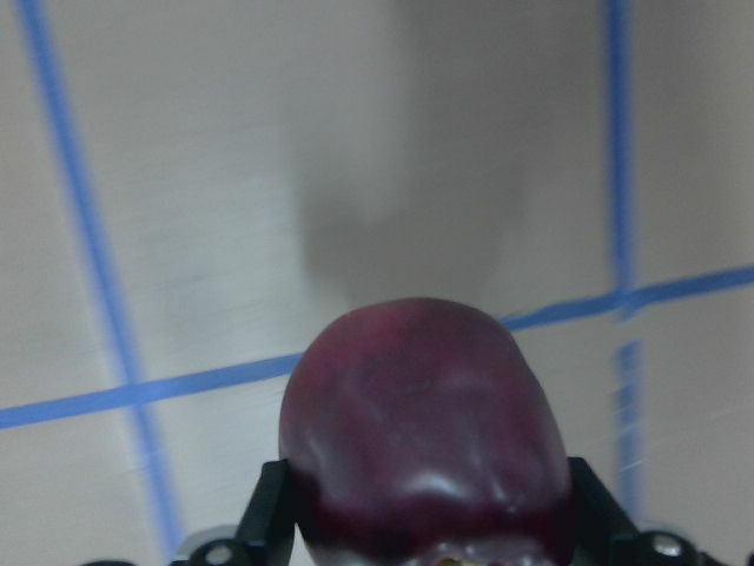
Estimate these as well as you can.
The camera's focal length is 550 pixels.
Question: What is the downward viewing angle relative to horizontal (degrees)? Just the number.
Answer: 76

